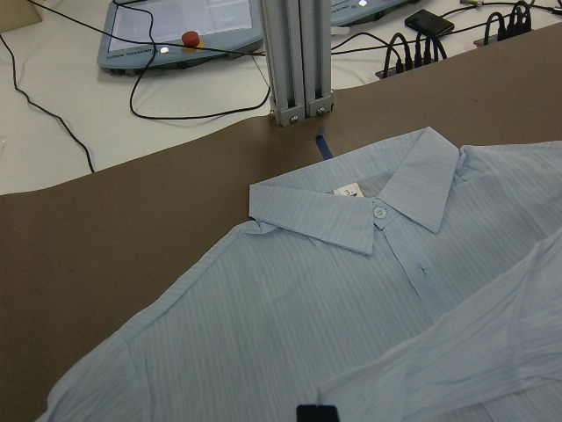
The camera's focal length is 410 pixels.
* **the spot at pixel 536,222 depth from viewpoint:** 14.3 inches
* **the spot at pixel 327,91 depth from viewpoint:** 17.5 inches
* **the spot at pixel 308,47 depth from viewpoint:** 15.4 inches
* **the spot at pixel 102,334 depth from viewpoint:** 13.7 inches
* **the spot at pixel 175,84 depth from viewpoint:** 27.4 inches
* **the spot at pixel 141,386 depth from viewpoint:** 12.6 inches
